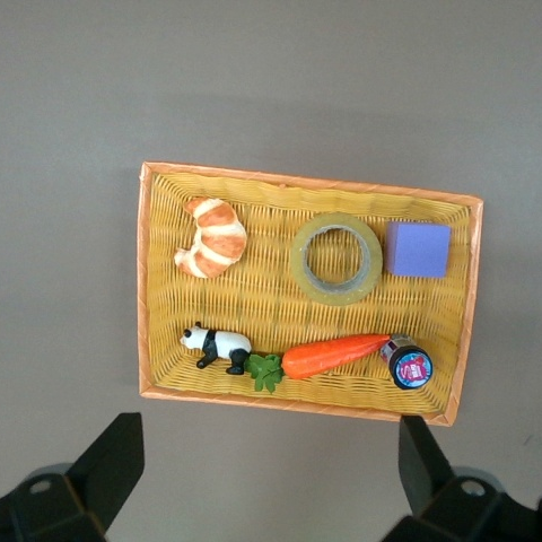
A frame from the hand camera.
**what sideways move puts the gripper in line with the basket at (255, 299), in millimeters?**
Left: 47 millimeters

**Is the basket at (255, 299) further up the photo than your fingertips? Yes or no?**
Yes

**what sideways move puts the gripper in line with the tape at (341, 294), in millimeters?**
Right: 62 millimeters

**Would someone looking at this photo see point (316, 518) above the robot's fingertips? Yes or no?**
No

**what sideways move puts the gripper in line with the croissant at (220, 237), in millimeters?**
Left: 82 millimeters

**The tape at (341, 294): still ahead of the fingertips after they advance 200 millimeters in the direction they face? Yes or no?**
Yes

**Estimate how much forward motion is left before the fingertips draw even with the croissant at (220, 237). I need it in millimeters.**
360 millimeters

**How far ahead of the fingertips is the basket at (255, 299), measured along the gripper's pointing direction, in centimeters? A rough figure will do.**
42 centimeters

